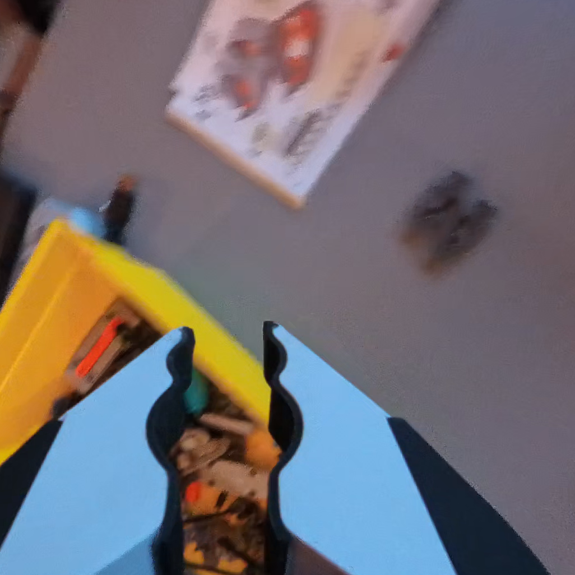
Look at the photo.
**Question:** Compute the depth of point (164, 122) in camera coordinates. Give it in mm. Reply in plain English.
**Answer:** 350 millimeters or so.

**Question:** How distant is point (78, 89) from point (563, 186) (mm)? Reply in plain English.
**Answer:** approx 345 millimeters

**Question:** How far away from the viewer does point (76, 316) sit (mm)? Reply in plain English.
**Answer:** Point (76, 316) sits about 296 millimeters away.

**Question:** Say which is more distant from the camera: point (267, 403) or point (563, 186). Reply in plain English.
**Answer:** Point (563, 186) lies farther out.

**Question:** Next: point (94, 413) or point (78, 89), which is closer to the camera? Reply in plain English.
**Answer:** The nearer one is point (94, 413).

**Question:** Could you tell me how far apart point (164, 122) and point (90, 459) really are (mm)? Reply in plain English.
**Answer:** Straight line: 316 millimeters.

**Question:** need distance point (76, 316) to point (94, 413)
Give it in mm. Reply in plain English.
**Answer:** roughly 233 millimeters

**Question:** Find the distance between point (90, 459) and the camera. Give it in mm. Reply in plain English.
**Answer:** Looks like 76 millimeters.

